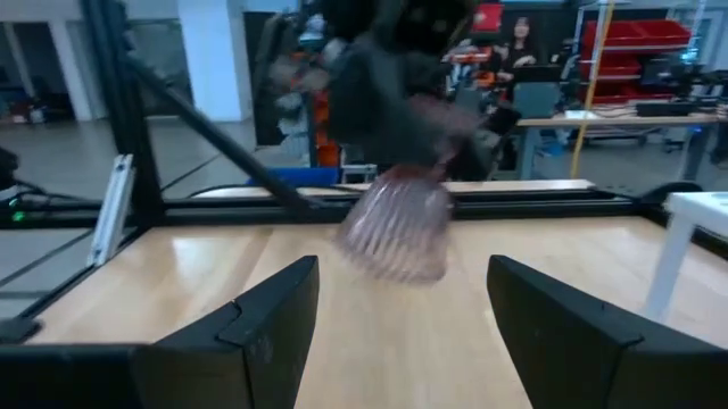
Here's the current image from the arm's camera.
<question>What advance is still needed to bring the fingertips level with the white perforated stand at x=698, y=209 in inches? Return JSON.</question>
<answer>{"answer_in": 3.9}</answer>
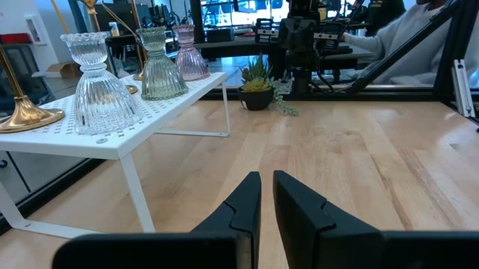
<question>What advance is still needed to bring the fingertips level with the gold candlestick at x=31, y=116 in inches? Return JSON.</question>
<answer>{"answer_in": 6.3}</answer>
